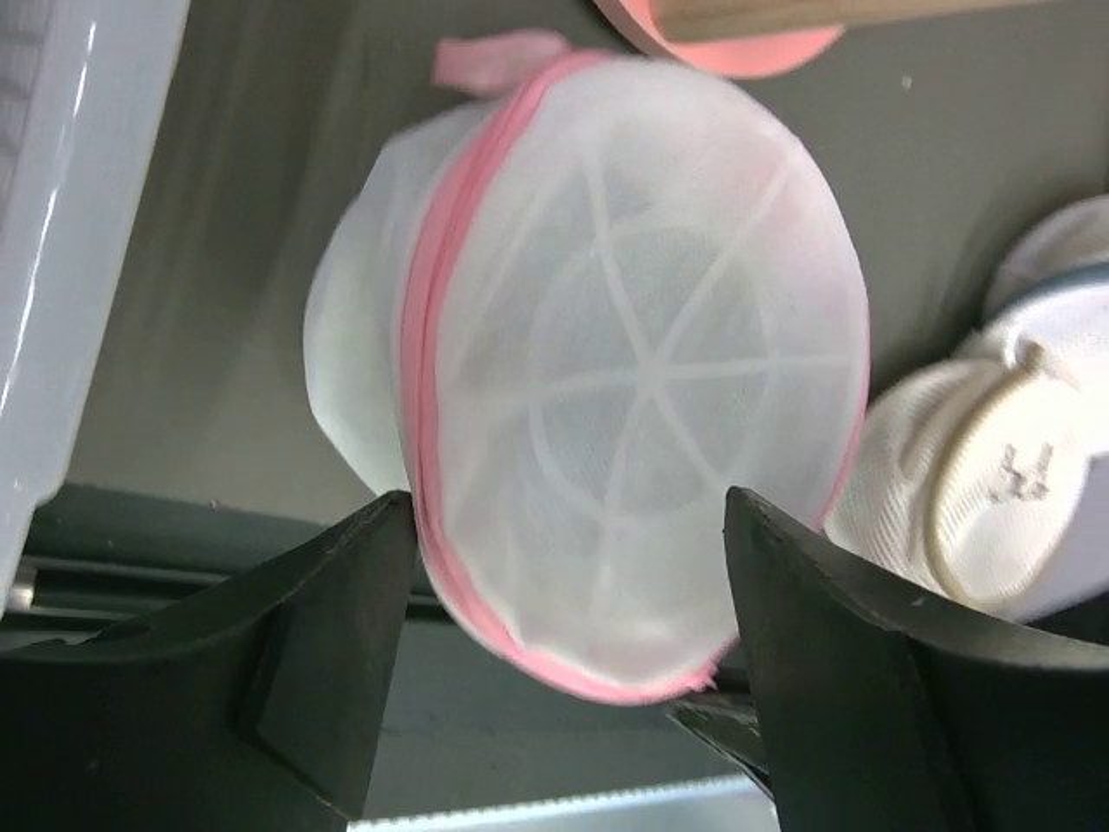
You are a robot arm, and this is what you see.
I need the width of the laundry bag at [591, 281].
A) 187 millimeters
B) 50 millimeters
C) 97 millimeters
A
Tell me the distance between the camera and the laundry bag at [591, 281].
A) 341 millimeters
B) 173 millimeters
B
